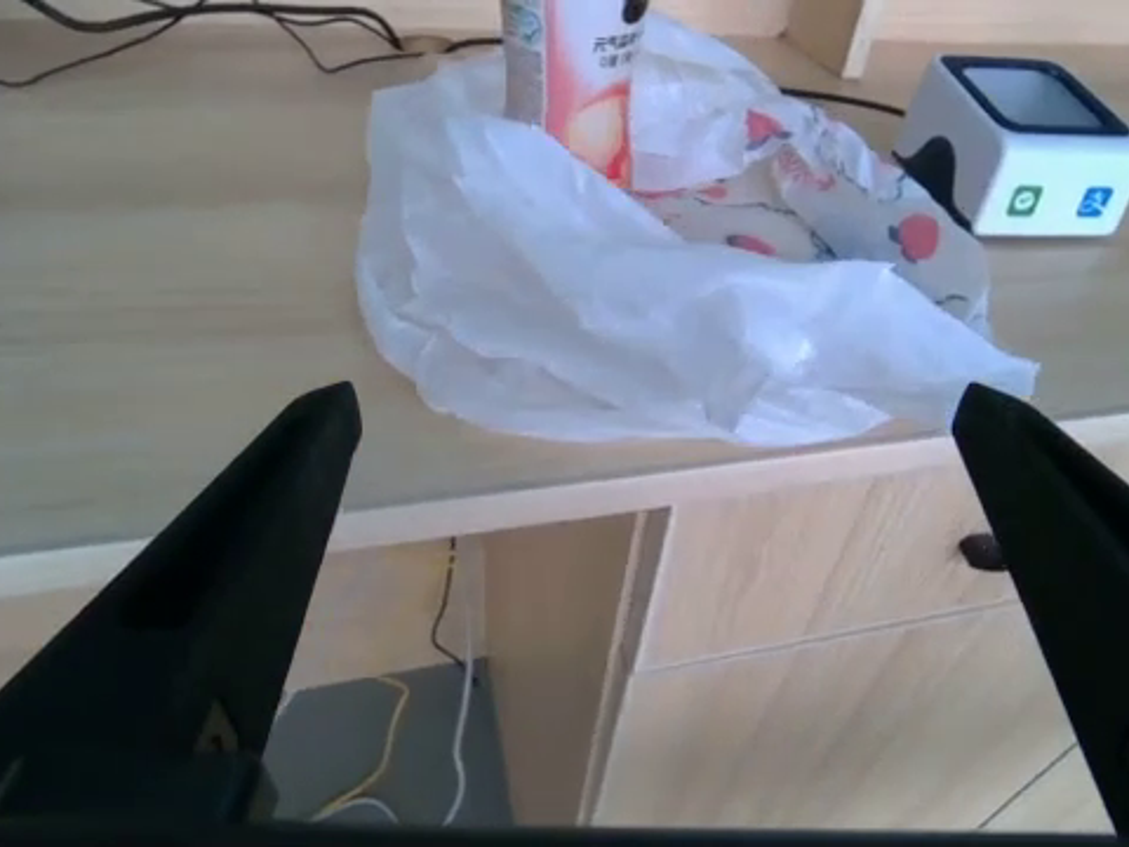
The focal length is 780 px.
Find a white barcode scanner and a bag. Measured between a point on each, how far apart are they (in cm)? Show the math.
White barcode scanner: at (1017, 149), depth ≈ 42.7 cm
Bag: at (744, 304), depth ≈ 21.7 cm
Offset in the image plane ≈ 22.4 cm
Depth offset = 42.7 - 21.7 = 21.0 cm
Total distance = √(offset in the image plane² + depth offset²) = √(22.4² + 21.0²) = 30.7 cm
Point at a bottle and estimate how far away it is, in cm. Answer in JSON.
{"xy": [572, 38], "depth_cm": 31.4}
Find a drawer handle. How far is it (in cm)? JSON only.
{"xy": [979, 556], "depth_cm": 39.6}
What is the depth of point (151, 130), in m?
0.456
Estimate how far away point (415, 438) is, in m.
0.293
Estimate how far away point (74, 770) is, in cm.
6.5
